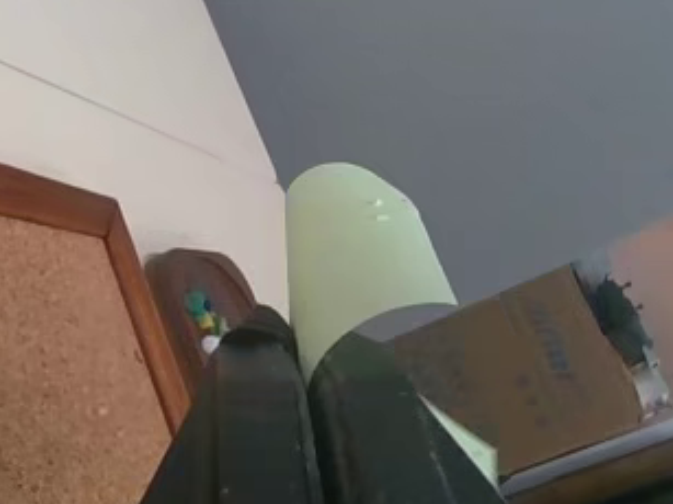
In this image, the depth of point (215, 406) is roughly 8 centimeters.
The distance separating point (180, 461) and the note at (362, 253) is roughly 4 centimeters.
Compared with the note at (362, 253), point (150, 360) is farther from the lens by 19 centimeters.
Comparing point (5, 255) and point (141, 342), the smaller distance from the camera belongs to point (5, 255).
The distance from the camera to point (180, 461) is 7 centimeters.
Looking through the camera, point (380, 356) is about 8 centimeters away.
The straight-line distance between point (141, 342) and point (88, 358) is 4 centimeters.
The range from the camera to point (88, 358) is 26 centimeters.
